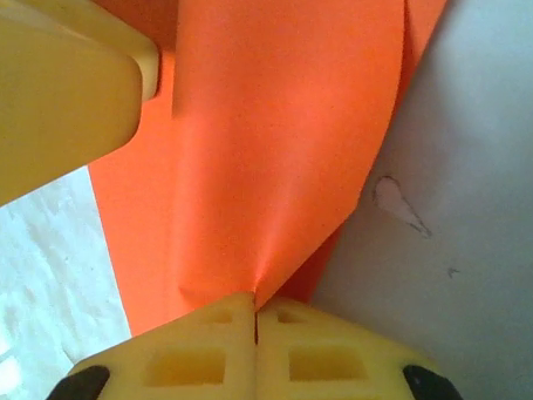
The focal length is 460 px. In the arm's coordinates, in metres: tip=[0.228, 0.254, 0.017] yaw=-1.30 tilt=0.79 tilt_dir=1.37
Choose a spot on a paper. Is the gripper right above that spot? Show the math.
Paper: at (286, 68)
Going straight down, the gripper lands at: (277, 304)
Offset right in the image ≈ 0.006 m
Offset up in the image ≈ 0.050 m
Image right, in the arm's axes = (cos(yaw), sin(yaw)) = (cos(-1.30), sin(-1.30)) = (0.267, -0.964)
Image up, in the arm's axes = (-sin(yaw), cos(yaw)) = (0.964, 0.267)
Move = offset right * image right + offset up * image up = 0.006 * (0.267, -0.964) + 0.050 * (0.964, 0.267) = (0.050, 0.008) m
Target = tip + move = (0.228, 0.254) + (0.050, 0.008) = (0.278, 0.262) m
Distance to move = sqrt(0.050^2 + 0.008^2) = 0.051 m
Lined up (within 0.02 m)? 0.051 >= 0.02, so no
